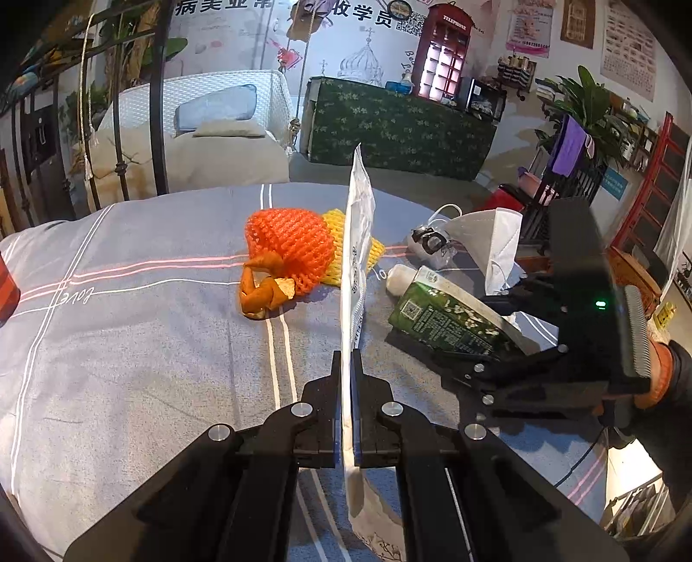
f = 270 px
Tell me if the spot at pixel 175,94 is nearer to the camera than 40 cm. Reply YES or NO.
NO

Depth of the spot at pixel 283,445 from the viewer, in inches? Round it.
2

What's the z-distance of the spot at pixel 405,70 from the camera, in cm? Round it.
187

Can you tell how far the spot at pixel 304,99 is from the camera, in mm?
1879

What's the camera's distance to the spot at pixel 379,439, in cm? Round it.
7

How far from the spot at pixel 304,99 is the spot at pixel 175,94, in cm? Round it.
122

